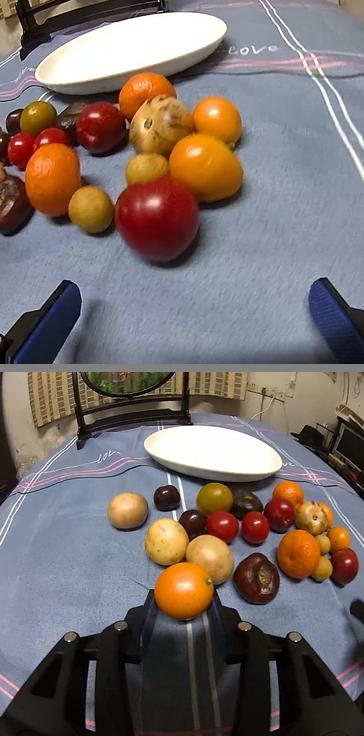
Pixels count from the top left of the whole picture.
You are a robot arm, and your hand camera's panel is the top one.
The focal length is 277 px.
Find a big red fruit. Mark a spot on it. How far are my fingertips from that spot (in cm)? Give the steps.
Where the fingertips would meet: pixel (197, 279), depth ≈ 12.9 cm
Big red fruit: pixel (157, 216), depth ≈ 11.8 cm
Ahead = object depth - fingertip depth = 11.8 - 12.9 = -1.1 cm
Right of the fingertips ≈ -1.8 cm
Down from the fingertips ≈ -3.1 cm
Distance = sqrt(ahead^2 + right^2 + down^2) = sqrt((-1.1)^2 + (-1.8)^2 + (-3.1)^2) = 3.7 cm
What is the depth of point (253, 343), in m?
0.107
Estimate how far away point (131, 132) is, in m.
0.182
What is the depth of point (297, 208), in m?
0.151
